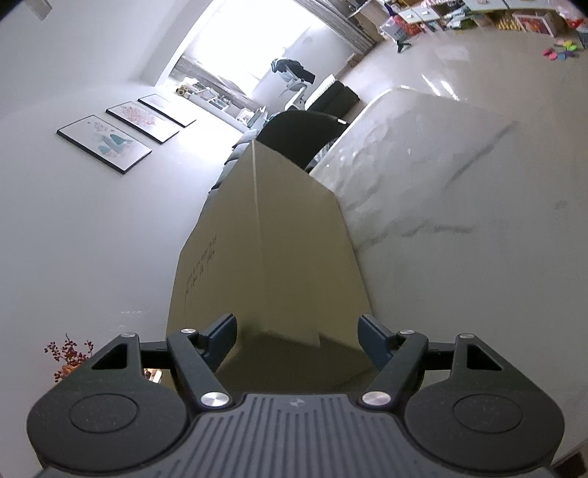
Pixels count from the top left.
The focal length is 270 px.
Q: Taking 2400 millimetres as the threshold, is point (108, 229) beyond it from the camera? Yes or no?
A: no
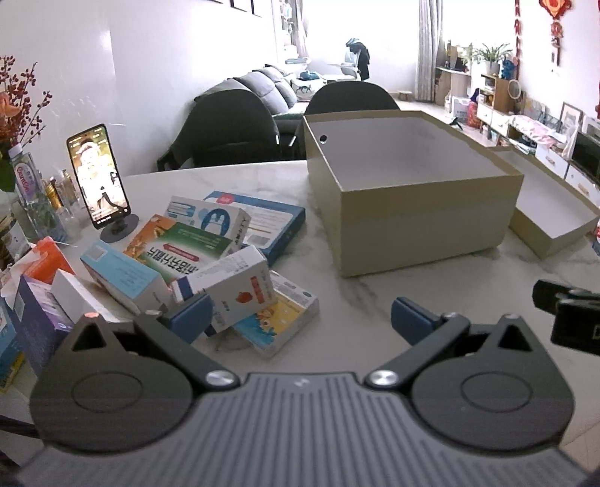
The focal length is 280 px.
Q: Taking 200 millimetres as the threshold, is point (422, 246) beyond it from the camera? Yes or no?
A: yes
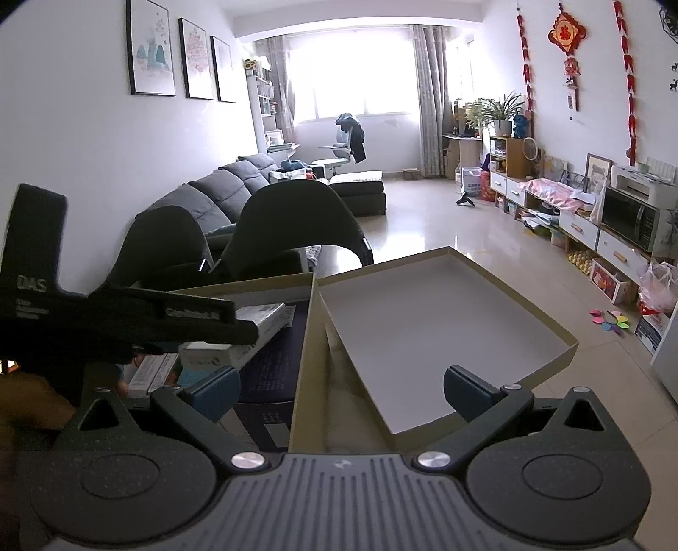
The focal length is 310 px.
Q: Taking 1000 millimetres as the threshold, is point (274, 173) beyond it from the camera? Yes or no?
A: yes
